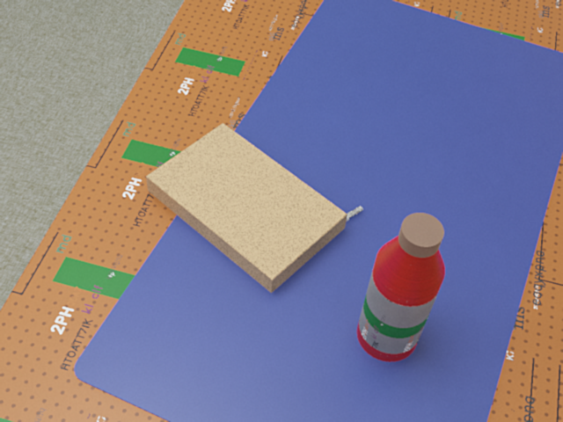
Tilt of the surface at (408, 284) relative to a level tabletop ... 66 degrees
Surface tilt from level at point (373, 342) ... 90 degrees
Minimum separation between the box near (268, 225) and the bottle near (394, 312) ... 7 centimetres
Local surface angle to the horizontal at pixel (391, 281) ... 67 degrees
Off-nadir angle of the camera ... 38 degrees
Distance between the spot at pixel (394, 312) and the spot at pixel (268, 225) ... 16 centimetres
